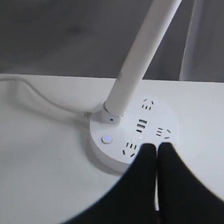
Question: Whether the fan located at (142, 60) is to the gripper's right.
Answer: No.

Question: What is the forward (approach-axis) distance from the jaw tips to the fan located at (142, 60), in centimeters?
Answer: 20.4 centimeters.

